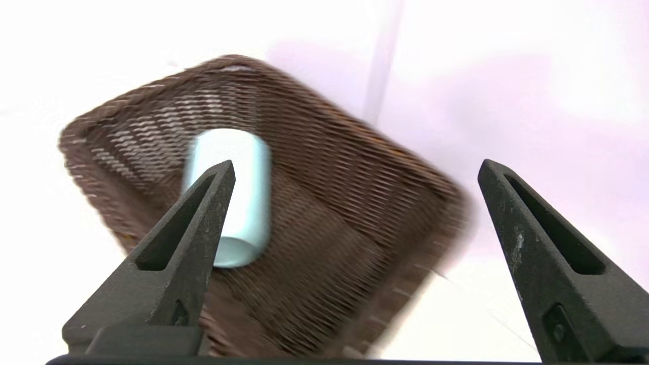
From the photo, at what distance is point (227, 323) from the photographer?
214 millimetres

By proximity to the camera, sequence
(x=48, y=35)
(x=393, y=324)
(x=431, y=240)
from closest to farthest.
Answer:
(x=393, y=324) → (x=431, y=240) → (x=48, y=35)

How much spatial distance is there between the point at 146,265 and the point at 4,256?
32.6cm

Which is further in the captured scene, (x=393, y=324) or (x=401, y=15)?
(x=401, y=15)

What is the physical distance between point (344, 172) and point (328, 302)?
118 mm

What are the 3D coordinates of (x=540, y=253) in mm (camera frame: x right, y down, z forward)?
(53, 17, 81)

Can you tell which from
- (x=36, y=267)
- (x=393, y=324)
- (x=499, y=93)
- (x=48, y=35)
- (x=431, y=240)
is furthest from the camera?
(x=48, y=35)

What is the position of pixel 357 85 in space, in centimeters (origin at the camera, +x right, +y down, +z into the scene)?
(3.0, -9.8, 32.5)

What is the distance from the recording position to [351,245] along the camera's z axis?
32.6 cm

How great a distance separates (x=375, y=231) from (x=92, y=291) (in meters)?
0.255

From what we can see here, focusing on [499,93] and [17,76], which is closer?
[499,93]

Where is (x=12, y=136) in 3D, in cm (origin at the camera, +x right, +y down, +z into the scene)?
(-38.0, -5.9, 39.4)

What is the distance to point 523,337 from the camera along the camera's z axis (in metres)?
0.278

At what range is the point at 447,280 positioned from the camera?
314mm

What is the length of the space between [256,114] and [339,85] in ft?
0.329

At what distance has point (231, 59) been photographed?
13.75 inches

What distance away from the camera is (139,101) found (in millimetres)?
305

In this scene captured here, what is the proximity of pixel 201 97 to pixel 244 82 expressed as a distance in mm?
49

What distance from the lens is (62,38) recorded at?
42.9 cm

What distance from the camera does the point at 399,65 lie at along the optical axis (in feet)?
0.940

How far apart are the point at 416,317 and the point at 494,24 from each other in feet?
0.781

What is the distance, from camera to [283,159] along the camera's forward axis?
36.7 centimetres

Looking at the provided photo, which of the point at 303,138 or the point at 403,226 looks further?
the point at 303,138
